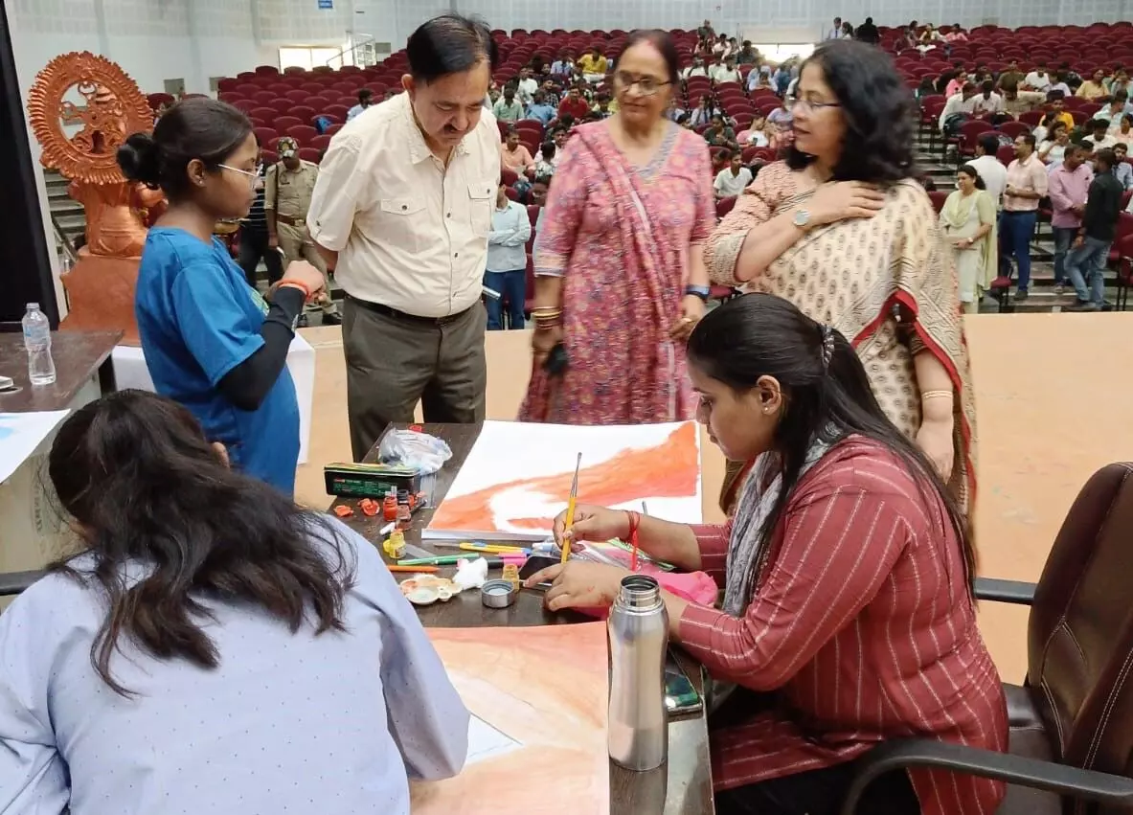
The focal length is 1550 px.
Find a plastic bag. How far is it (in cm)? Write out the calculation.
Position in the image: (414, 450)
Edges: (382, 444), (451, 457)
Apparent size = sqrt((451 - 382)**2 + (457 - 444)**2) = 70 px
Physical size ~ 14.2 cm
Depth = focal length * physical size / apparent size = 1550 * 14.2 / 70 = 314.4 cm
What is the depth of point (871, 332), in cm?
306.3
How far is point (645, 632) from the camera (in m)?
2.203
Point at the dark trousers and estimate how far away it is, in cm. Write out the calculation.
Position in the image: (410, 370)
Edges: (347, 381), (483, 356)
Apparent size = sqrt((483 - 347)**2 + (381 - 356)**2) = 138 px
Physical size ~ 33.3 cm
Depth = focal length * physical size / apparent size = 1550 * 33.3 / 138 = 374.0 cm
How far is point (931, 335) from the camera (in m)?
3.038
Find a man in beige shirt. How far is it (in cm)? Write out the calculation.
Position in the image: (416, 233)
Edges: (361, 457), (437, 18)
Apparent size = sqrt((437 - 361)**2 + (457 - 18)**2) = 446 px
Physical size ~ 104.8 cm
Depth = focal length * physical size / apparent size = 1550 * 104.8 / 446 = 364.2 cm
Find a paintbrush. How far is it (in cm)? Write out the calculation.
Position in the image: (571, 509)
Edges: (563, 562), (579, 454)
Apparent size = sqrt((579 - 563)**2 + (562 - 454)**2) = 109 px
Physical size ~ 19.2 cm
Depth = focal length * physical size / apparent size = 1550 * 19.2 / 109 = 273.0 cm
